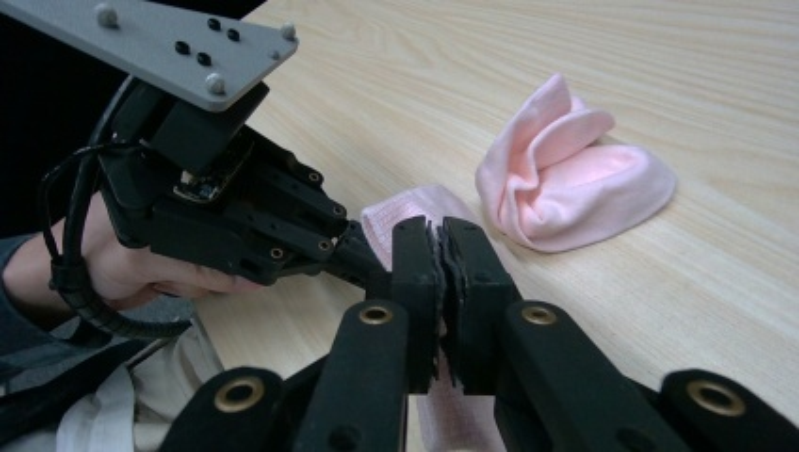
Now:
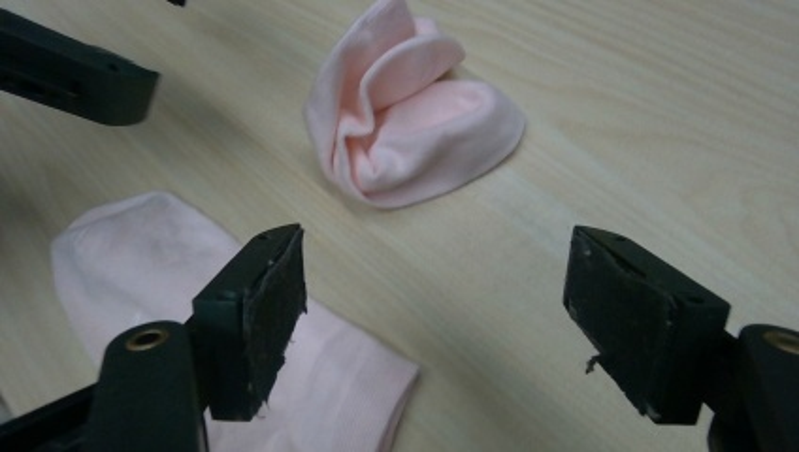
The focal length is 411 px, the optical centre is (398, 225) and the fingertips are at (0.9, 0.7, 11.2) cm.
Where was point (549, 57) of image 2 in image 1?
[693, 124]
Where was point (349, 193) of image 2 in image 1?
[516, 237]
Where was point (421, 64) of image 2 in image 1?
[578, 132]
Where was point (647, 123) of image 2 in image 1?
out of view
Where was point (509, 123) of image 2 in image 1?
[661, 180]
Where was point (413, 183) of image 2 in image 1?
[573, 230]
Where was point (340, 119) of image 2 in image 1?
[508, 177]
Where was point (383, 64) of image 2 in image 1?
[548, 133]
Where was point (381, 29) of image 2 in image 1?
[545, 106]
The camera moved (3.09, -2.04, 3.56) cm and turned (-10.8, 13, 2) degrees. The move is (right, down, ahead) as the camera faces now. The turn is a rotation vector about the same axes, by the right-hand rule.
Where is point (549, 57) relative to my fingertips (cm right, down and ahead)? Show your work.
In image 1: (693, 124)
Lens distortion: small, but the parallax is too slight for a reliable depth
Depth ≈ 19.6 cm
Right of the camera = (x - centre x) * depth / focal length = (549 - 398) * 19.6 / 411 = 7.2 cm
Down from the camera = (y - centre y) * depth / focal length = (57 - 225) * 19.6 / 411 = -8.0 cm
Offset = (right, down, depth) - fingertips = (7.2, -8.0, 19.6) - (0.9, 0.7, 11.2) = (6.3, -8.7, 8.4) cm
Would the fingertips close on that exact spot? no
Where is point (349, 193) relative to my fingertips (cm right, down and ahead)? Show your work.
In image 1: (516, 237)
Lens distortion: small
Without the rotation = (516, 237) rotated by (10.8, -13, -2) degrees = (419, 157)
Shift in x = 419 - 349 = 70 px
Pixels from centre = 419 - 398 = 21 px
Depth = (focal length * move right - pixels from centre * move ahead) / shift = (411 * 3.09 - 21 * 3.56) / 70 = (1269.99 - 74.76) / 70 = 1195.23 / 70 = 17.1 cm
Right of the camera = (x - centre x) * depth / focal length = (349 - 398) * 17.1 / 411 = -2.0 cm
Down from the camera = (y - centre y) * depth / focal length = (193 - 225) * 17.1 / 411 = -1.3 cm
Offset = (right, down, depth) - fingertips = (-2.0, -1.3, 17.1) - (0.9, 0.7, 11.2) = (-2.9, -2.0, 5.9) cm
Would the fingertips close on that exact spot? no
